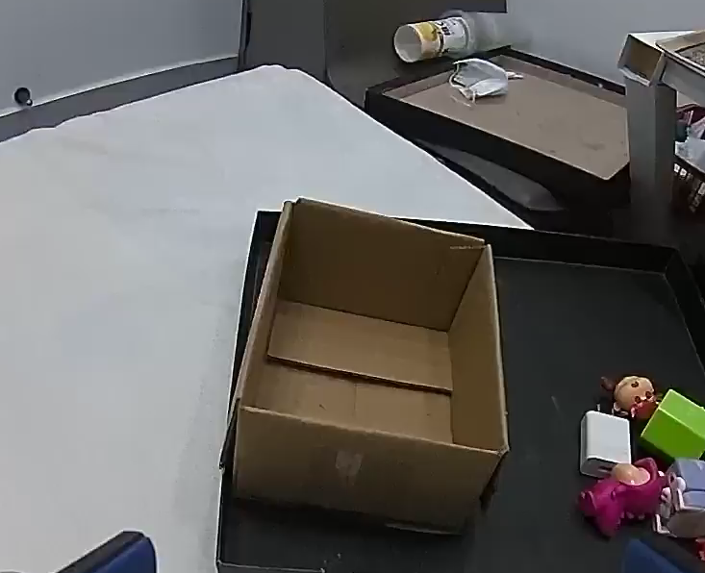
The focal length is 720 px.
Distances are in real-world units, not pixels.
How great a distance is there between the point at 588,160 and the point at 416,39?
344mm

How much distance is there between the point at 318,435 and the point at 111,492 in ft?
0.54

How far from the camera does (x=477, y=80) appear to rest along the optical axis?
1079mm

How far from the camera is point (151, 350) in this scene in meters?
0.55

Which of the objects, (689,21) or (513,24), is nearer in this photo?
(689,21)

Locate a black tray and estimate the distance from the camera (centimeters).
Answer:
(591,285), 66.9 centimeters

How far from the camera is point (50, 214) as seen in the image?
68.5 cm

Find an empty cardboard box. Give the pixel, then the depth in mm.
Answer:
(372, 371), 543 mm

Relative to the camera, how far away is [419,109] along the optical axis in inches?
35.85

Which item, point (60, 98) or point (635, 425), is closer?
point (635, 425)

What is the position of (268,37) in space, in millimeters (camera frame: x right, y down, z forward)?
(-233, -687, 1891)

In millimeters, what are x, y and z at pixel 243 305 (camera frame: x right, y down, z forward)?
(-87, 14, 570)

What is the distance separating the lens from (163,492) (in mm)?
452

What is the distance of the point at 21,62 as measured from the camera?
1.62 metres

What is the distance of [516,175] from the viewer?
0.86 m

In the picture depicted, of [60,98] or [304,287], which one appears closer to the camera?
[304,287]

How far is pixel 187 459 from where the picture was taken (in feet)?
1.56

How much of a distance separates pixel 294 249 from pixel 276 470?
196 mm

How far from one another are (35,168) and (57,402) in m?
0.36
